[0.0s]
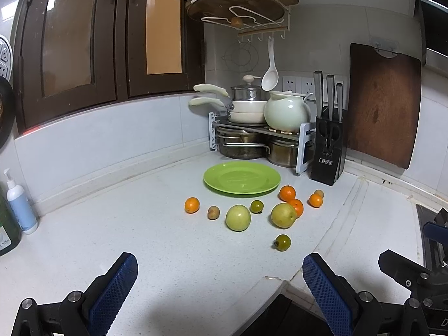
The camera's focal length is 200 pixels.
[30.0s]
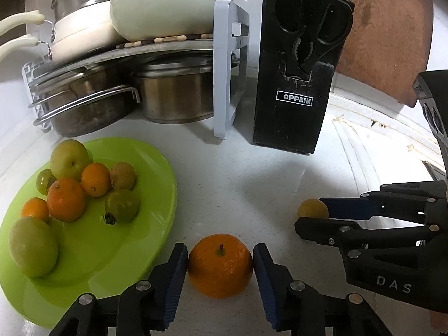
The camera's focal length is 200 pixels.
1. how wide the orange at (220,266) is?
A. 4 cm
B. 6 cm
A
